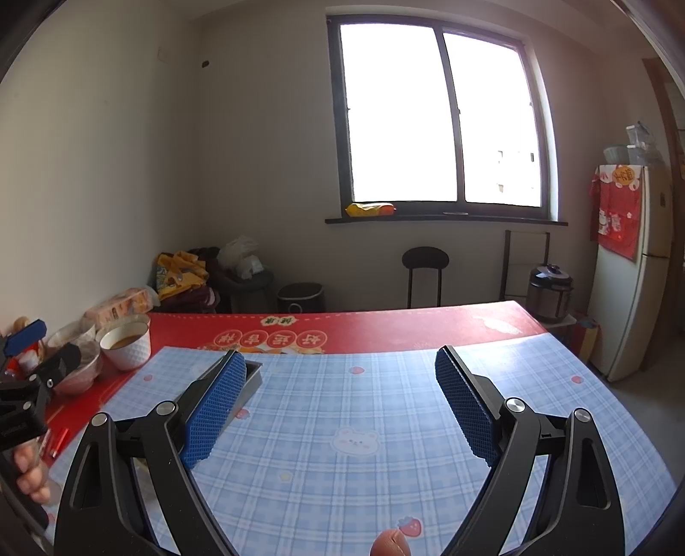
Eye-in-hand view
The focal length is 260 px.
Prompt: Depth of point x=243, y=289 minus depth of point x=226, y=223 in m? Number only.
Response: -0.22

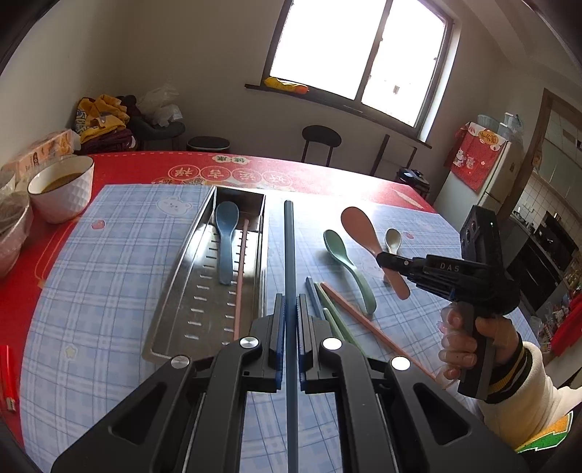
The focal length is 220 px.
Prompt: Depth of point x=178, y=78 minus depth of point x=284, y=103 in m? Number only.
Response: -0.27

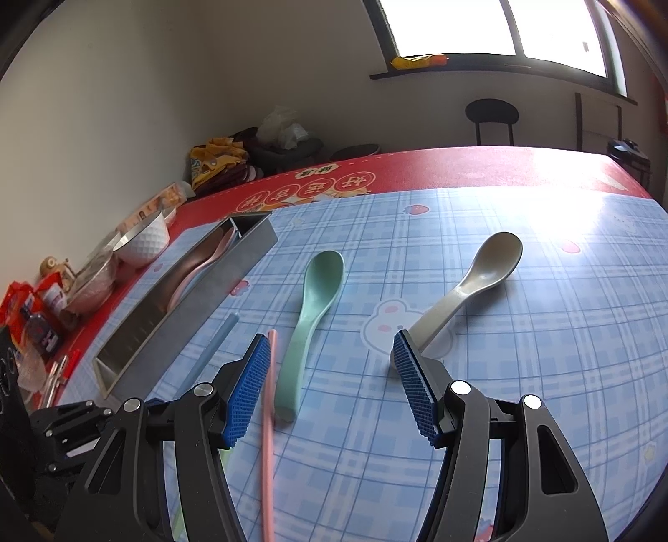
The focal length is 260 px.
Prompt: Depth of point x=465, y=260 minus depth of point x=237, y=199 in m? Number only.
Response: -0.35

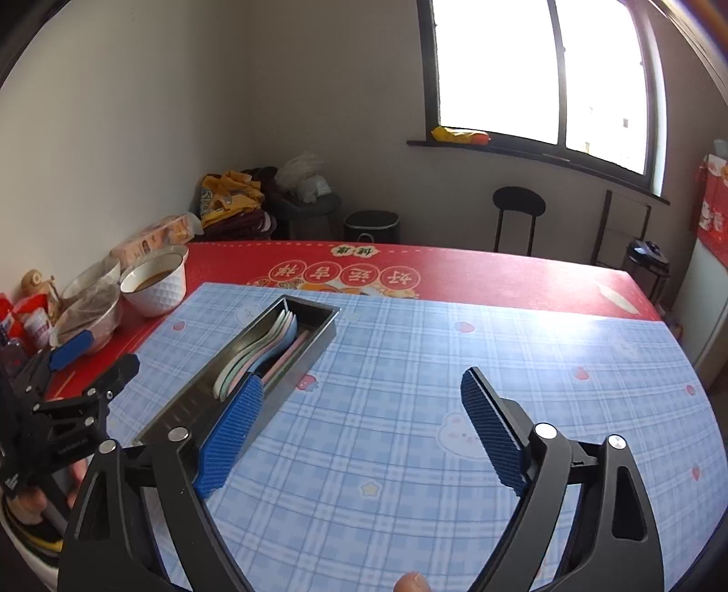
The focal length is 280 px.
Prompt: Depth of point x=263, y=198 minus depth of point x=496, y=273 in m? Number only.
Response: 0.50

